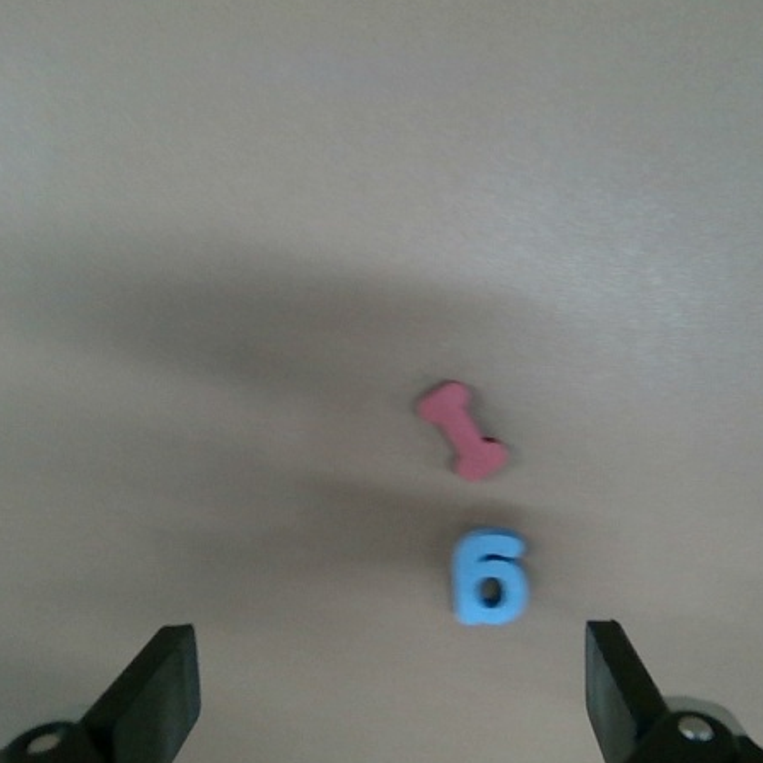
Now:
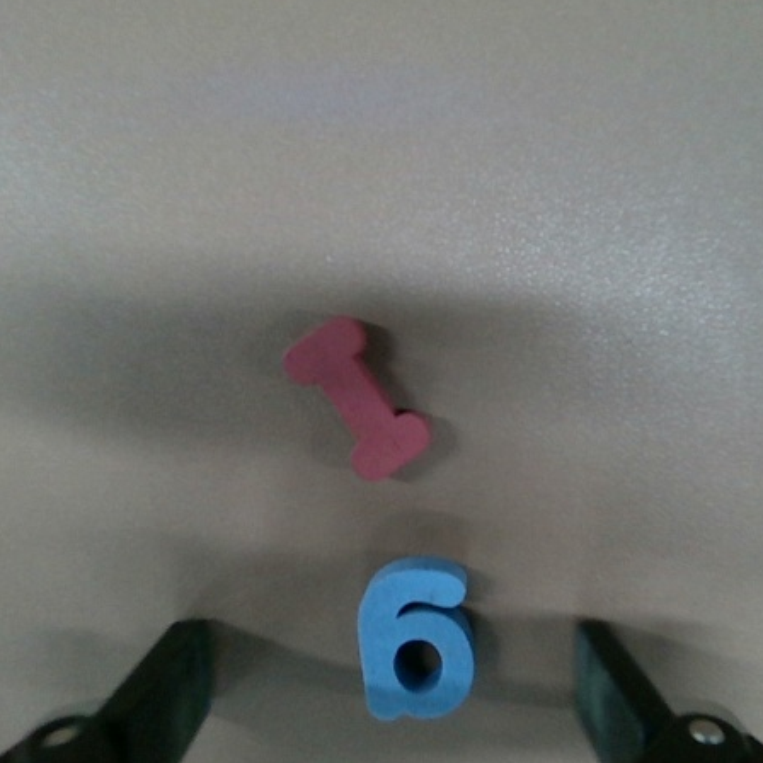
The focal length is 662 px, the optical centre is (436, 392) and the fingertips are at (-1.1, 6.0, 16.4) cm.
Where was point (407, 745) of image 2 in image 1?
[480, 640]
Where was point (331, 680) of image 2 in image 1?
[429, 592]
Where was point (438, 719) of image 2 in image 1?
[505, 624]
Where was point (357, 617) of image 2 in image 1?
[450, 561]
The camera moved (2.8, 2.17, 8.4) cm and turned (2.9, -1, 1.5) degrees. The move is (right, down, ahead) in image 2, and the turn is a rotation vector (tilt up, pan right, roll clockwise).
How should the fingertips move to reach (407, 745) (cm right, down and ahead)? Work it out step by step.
Match in image 1: (480, 640)
Lens distortion: small
With the camera's turn undone = (480, 640) rotated by (-2.9, 1, -1.5) degrees = (500, 678)
Shift in x = 500 − 407 = 93 px
Pixels from centre = 500 − 436 = 64 px
Depth = (focal length × move right − pixels from centre × move ahead) ÷ shift = (662 × 2.8 − 64 × 8.4) ÷ 93 = (1853.6 − 537.6) ÷ 93 = 1316 ÷ 93 = 14.2 cm
Right of the camera = (x − centre x) × depth ÷ focal length = (407 − 436) × 14.2 ÷ 662 = -0.6 cm
Down from the camera = (y − centre y) × depth ÷ focal length = (745 − 392) × 14.2 ÷ 662 = 7.6 cm
Offset = (right, down, depth) − fingertips = (-0.6, 7.6, 14.2) − (-1.1, 6.0, 16.4) = (0.5, 1.6, -2.2) cm
Between the fingers? maybe
